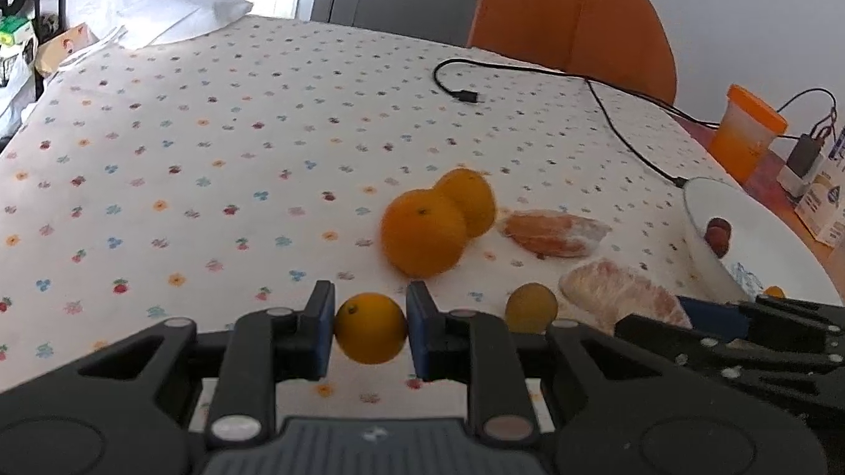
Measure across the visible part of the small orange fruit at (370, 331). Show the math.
Physical span ≈ 2.1 cm
Opposite edges: (370, 292), (370, 364)
Span in pixels = 364 - 292 = 72 px
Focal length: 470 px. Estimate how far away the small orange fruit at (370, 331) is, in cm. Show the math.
Depth = focal length × physical span / span in pixels = 470 × 2.1 / 72 = 13.7 cm
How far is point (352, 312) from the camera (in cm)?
13.0
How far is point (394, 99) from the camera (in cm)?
38.2
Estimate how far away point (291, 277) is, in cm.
20.7
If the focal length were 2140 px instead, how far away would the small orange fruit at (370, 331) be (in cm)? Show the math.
Depth = focal length × physical span / span in pixels = 2140 × 2.1 / 72 = 62.4 cm
